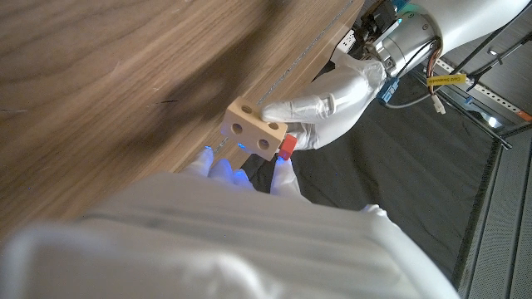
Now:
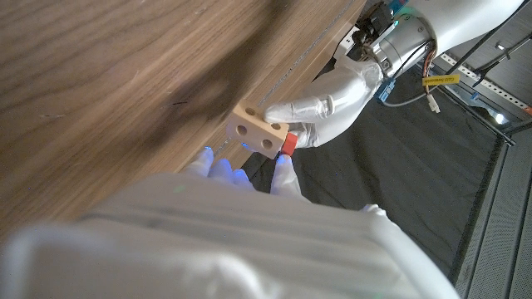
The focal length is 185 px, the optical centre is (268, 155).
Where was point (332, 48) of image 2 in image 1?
[329, 51]
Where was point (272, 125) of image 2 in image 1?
[269, 125]
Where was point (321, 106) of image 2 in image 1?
[321, 105]
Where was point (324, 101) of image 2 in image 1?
[325, 100]
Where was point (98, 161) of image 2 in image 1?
[74, 164]
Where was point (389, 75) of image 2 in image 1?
[392, 74]
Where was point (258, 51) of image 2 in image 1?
[254, 48]
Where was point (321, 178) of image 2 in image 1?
[319, 182]
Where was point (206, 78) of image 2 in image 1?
[198, 75]
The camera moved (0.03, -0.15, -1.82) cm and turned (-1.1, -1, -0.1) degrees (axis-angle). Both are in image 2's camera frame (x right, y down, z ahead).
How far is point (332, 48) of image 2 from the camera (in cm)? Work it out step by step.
Same point in image 1: (329, 51)
Lens distortion: small, but non-square pixels can throw off triangulation
Estimated depth ≈ 77.0 cm
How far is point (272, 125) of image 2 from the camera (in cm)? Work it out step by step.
Same point in image 1: (269, 125)
Lens distortion: small
Without the rotation = (269, 125) rotated by (1.1, 1, 0.1) degrees = (272, 121)
Shift in y = 121 − 125 = -4 px, too small to triangulate
Estimated depth ≈ 21.9 cm
